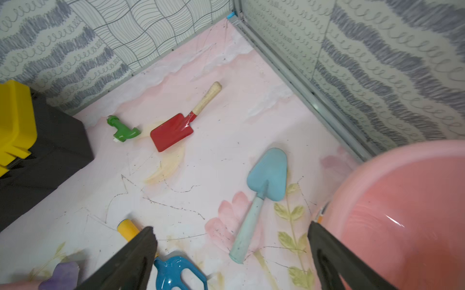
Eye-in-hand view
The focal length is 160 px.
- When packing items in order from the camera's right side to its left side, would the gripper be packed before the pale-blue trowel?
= no
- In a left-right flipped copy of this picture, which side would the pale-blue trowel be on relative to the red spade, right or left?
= left
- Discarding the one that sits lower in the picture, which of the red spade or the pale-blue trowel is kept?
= the red spade
